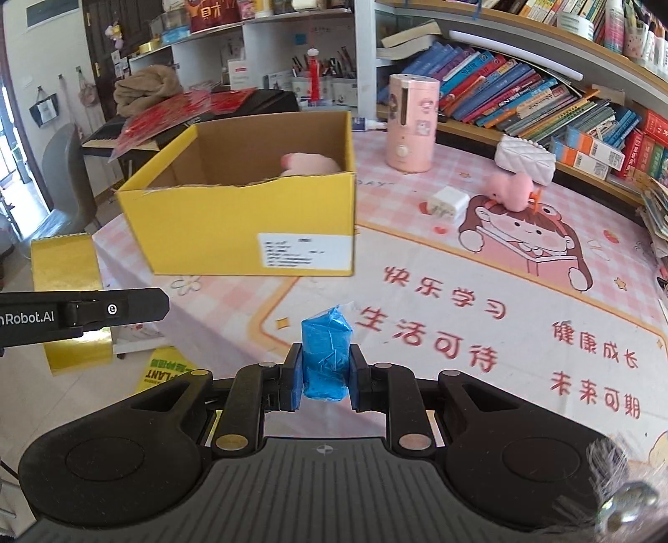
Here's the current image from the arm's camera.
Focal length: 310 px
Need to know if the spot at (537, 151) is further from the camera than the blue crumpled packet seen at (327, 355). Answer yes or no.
Yes.
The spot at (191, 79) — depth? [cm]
Approximately 99.4cm.
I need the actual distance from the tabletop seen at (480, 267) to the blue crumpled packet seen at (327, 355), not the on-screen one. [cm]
Approximately 27.7cm.
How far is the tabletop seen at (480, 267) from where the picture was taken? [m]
Approximately 0.328m.
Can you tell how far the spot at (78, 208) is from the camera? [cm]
Approximately 111.5cm.
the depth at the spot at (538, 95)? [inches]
Approximately 18.6in.
